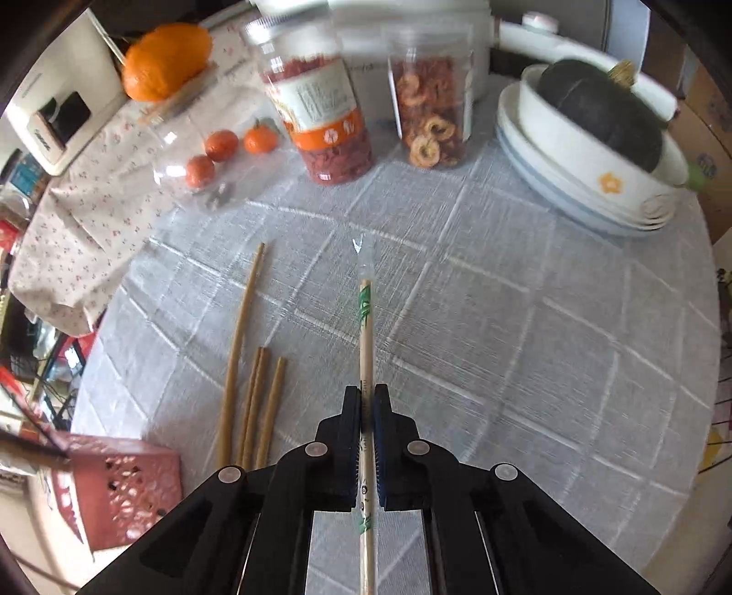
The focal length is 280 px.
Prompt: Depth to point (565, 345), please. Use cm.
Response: 13.6 centimeters.

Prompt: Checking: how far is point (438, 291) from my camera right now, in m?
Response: 0.163 meters.

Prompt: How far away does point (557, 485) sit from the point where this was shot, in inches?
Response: 4.5 inches.

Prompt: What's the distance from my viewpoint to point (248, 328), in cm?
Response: 18.0 centimeters.

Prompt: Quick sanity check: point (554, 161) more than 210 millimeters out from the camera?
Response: No.

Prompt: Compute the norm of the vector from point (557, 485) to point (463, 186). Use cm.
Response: 20.9 centimeters.

